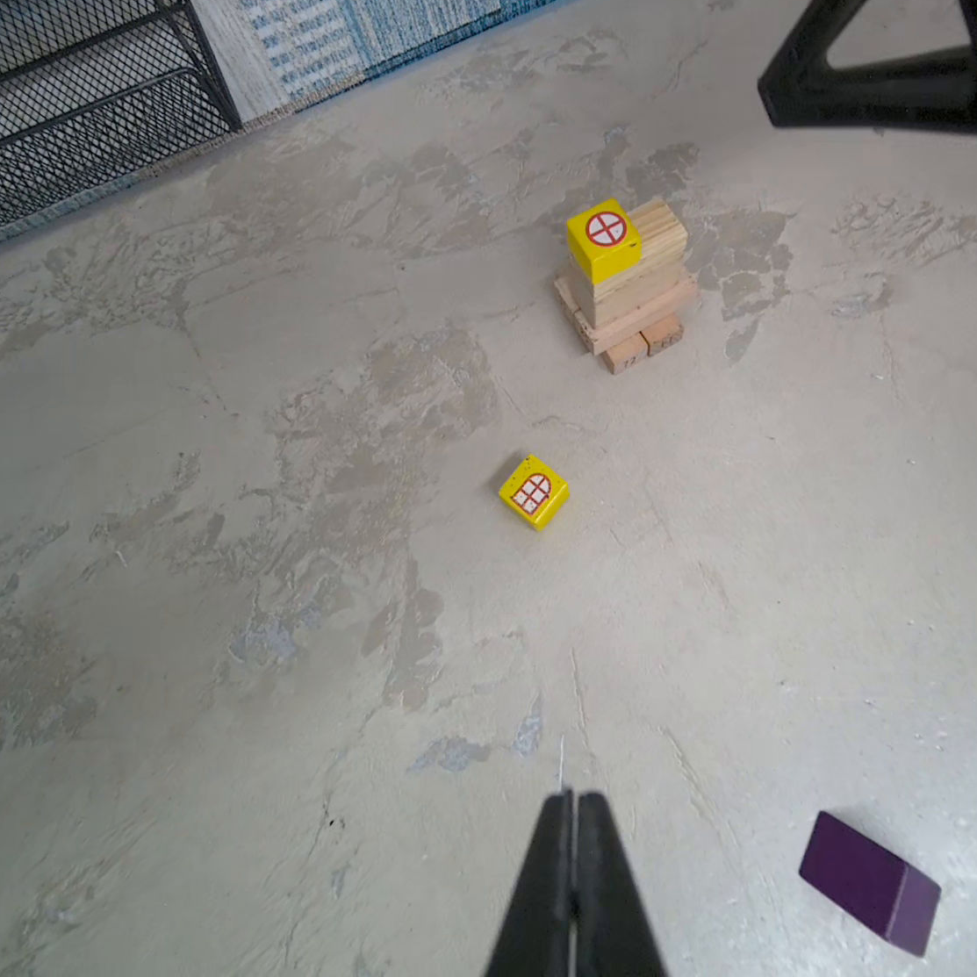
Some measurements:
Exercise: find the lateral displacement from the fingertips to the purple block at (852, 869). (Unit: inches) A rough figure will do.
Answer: 5 inches to the right.
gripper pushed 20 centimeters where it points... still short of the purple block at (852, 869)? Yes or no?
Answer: No.
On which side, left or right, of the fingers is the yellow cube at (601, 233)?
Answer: Right.
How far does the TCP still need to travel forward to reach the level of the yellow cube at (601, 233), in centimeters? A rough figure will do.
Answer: 25 centimeters.
